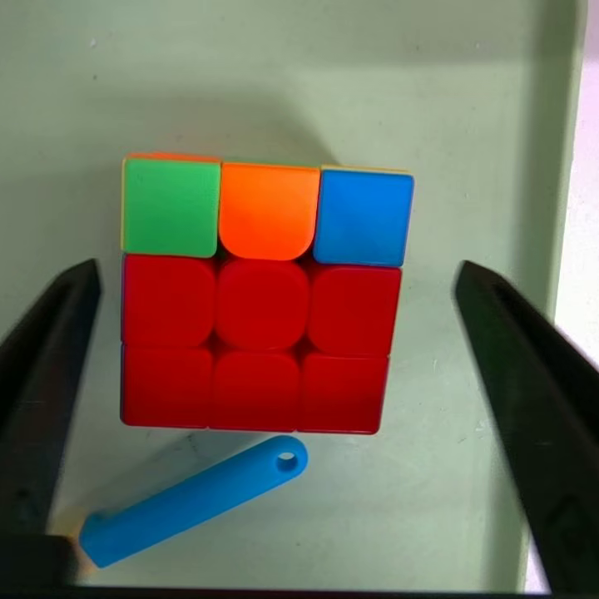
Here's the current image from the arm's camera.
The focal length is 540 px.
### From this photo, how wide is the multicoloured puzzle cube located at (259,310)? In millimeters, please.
roughly 53 millimeters

